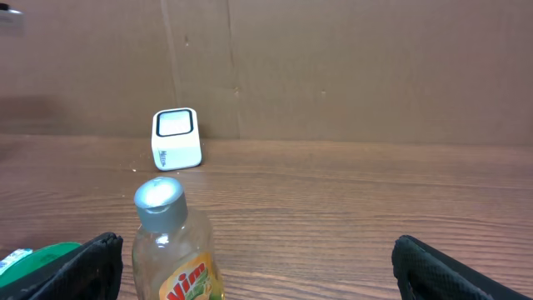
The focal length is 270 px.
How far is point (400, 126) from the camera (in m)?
0.58
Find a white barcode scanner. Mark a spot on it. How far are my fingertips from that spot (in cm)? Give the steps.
Where the fingertips would meet: pixel (263, 248), depth ≈ 9.5 cm
White barcode scanner: pixel (176, 150), depth ≈ 51.1 cm
Forward = object depth - fingertip depth = 51.1 - 9.5 = 41.6 cm
Right of the fingertips ≈ -16.5 cm
Down from the fingertips ≈ -3.2 cm
Total distance = √(forward² + right² + down²) = √(41.6² + (-16.5)² + (-3.2)²) = 44.9 cm
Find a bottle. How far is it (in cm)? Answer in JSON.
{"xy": [176, 273], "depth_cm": 17.8}
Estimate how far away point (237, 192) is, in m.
0.45
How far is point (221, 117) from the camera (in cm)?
64.3
